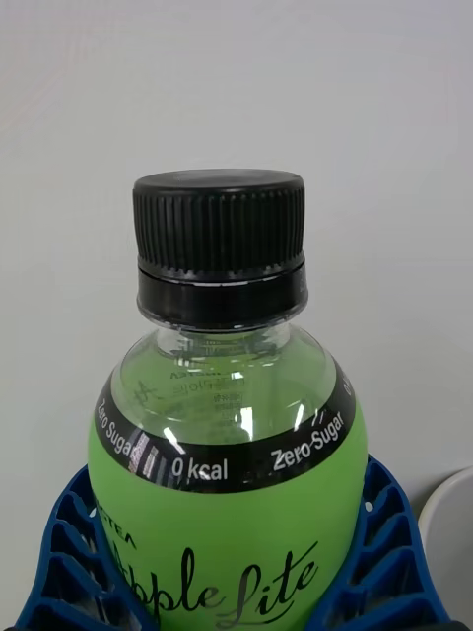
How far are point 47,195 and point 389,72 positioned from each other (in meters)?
0.179

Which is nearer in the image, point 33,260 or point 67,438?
point 33,260

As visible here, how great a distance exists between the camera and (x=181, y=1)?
17.2cm

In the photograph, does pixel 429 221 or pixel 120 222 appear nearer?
pixel 120 222

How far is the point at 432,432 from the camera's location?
26.9 centimetres

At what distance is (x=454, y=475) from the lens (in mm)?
286

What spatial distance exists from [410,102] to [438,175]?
4.1 cm

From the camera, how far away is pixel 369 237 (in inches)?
8.41

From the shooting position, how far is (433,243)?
22.1 centimetres

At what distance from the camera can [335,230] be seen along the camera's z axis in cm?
21.0

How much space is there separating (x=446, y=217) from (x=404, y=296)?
0.163 ft

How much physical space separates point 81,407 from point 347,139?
0.202 metres

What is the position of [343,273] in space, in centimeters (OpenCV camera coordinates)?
(6.1, -2.5, 21.7)

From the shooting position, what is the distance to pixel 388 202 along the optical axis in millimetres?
210

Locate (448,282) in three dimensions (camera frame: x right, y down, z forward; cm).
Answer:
(12.8, -2.1, 23.1)

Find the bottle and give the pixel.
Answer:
(227, 463)

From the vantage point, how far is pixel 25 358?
20.0 centimetres

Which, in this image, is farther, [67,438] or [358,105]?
[67,438]
